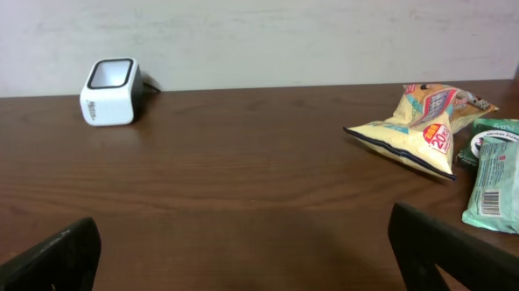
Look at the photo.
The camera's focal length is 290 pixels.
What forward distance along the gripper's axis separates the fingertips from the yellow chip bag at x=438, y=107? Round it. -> 11 inches.
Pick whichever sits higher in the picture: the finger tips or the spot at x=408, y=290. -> The finger tips.
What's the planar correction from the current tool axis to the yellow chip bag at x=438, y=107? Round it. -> 11 inches to the right and 2 inches down.
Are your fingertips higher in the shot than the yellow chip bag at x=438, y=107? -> No.
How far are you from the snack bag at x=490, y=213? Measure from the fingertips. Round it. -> 12 inches.
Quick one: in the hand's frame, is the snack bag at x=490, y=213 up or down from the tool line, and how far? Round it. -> 5 inches down.
